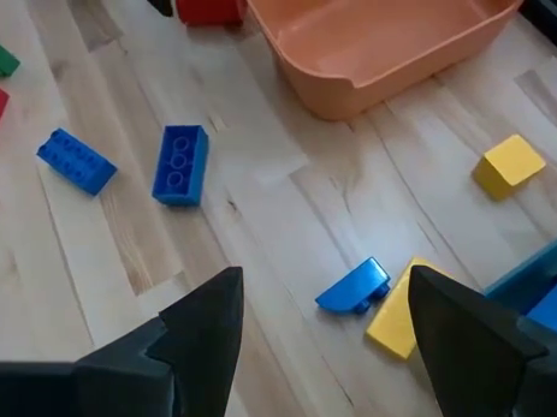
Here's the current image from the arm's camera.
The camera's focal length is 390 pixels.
### Which way in the image should the yellow cube @ <513, 162> be dragged so it ends up nearer the blue block @ <82, 166>, right or left?
Options: right | left
left

### If the aim is to nudge the yellow cube @ <513, 162> so it ends up nearer the blue block @ <82, 166>, should the gripper contact the yellow cube @ <513, 162> on its right or left side from the camera's perspective?
Options: right | left
right

